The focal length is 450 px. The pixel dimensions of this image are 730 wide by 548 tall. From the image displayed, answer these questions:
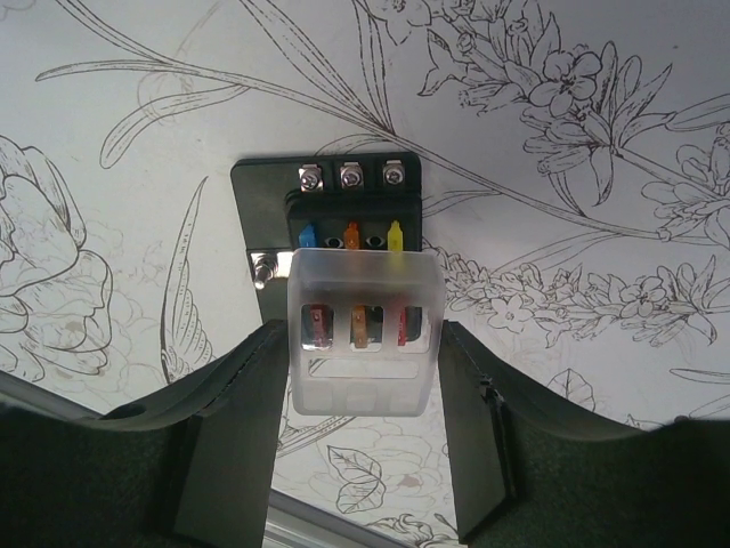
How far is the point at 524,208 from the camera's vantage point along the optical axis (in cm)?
17.5

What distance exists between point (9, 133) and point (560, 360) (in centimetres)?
24.9

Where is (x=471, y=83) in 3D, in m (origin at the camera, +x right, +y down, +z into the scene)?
(0.035, -0.065, 0.152)

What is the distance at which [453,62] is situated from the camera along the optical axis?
0.148 meters

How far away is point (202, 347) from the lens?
217mm

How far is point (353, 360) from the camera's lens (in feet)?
0.491

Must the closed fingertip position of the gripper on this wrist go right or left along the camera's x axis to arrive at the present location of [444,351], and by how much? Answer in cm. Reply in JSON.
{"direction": "right", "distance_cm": 2.8}

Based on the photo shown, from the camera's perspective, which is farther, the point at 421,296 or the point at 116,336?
the point at 116,336

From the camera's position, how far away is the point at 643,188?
0.169 m

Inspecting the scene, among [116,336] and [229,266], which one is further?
[116,336]

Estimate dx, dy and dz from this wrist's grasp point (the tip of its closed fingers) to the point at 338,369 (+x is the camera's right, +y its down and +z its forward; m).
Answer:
(-0.005, 0.013, 0.002)

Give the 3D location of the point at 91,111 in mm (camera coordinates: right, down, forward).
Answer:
(-100, -60, 160)

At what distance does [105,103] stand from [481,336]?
179mm

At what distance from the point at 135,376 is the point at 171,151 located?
12.5 centimetres

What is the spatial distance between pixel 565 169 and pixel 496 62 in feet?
0.156

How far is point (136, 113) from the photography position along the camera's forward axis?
160 millimetres

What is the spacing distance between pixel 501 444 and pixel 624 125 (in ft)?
0.437

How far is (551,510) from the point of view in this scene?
0.061 metres

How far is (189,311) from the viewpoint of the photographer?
206 mm

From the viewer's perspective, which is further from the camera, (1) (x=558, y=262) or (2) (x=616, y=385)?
(2) (x=616, y=385)

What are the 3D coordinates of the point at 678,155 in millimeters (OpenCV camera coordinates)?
(113, -44, 162)

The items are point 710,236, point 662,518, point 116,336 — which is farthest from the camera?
point 116,336

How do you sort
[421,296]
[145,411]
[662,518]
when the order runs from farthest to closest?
[421,296], [145,411], [662,518]

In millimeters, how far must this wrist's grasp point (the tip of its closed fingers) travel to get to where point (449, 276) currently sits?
62

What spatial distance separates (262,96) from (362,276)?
0.073m

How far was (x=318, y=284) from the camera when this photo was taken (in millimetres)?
138

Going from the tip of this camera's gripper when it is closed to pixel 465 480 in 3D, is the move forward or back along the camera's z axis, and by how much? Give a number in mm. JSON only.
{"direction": "back", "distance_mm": 44}
